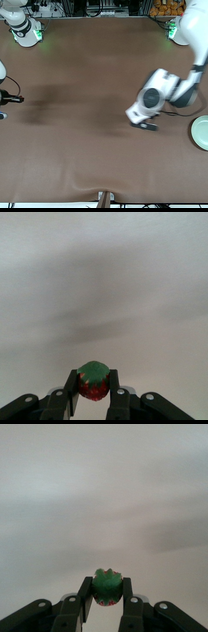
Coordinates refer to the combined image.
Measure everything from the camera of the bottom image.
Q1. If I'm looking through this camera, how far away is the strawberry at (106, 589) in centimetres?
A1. Its depth is about 14.0 cm.

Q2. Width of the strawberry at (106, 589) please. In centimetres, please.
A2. It measures about 2.7 cm.

